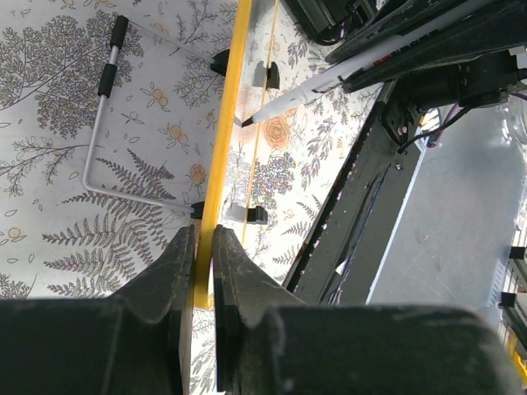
How far is the bent metal rod near column 95, row 135 beyond where the jaws currently end, along the gripper axis, in mm? Leave out the unit.
145
How far are the fingers' ends from the marker near column 331, row 74, in mm? Leave out the unit.
98
Is the bent metal rod near column 95, row 135 left or right of the robot hand?
left
